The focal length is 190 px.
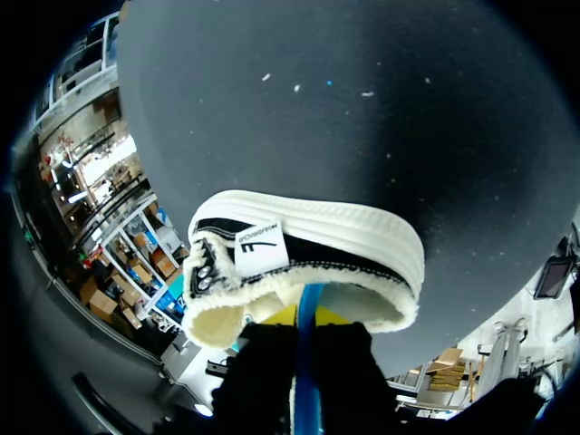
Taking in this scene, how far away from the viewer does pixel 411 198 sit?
3.71 inches

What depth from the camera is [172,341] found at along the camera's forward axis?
2.829m

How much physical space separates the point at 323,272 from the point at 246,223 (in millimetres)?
73

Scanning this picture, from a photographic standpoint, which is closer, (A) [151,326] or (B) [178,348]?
(A) [151,326]

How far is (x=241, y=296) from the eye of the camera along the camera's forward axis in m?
0.106

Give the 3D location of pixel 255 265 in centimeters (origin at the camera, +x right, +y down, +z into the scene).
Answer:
(-2.9, 2.1, 11.4)

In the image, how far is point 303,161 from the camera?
118 mm

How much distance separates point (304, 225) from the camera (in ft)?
0.402

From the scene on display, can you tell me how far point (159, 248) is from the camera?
7.382ft

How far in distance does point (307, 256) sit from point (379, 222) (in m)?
0.046

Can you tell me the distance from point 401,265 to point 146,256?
3063 millimetres

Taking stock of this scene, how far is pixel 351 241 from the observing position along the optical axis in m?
0.104

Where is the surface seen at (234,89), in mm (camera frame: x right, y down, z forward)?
(-48, -102, 101)

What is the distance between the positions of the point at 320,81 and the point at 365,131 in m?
0.037

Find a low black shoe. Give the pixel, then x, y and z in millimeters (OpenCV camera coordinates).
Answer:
[308,250], at (4, 11, 112)

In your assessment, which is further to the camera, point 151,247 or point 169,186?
point 151,247

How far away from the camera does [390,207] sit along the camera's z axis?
0.106 meters

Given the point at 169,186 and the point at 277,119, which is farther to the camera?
the point at 169,186
